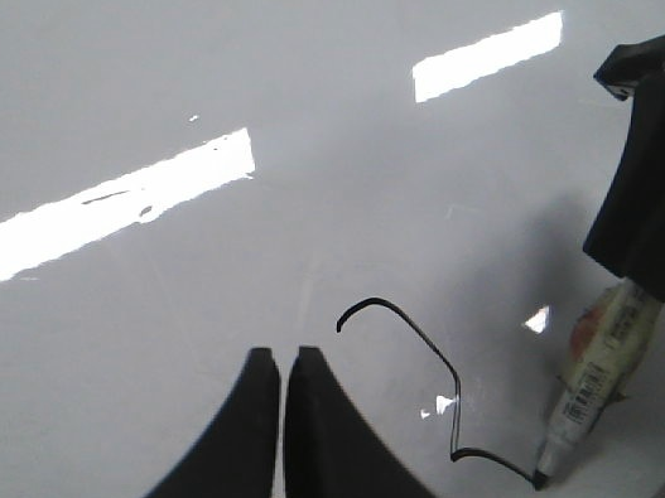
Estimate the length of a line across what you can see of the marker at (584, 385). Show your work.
True span: about 8.6 cm
Edge pixels: (534, 481), (638, 286)
Span in pixels = sqrt((638 - 534)^2 + (481 - 286)^2) = 221 px
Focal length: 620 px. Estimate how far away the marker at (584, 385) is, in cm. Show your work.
Distance from the camera = focal length * true span / span in pixels = 620 * 8.6 / 221 = 24.1 cm
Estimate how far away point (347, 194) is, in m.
0.287
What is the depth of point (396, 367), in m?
0.250
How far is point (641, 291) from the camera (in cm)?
23.0
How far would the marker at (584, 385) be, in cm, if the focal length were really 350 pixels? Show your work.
Distance from the camera = focal length * true span / span in pixels = 350 * 8.6 / 221 = 13.6 cm
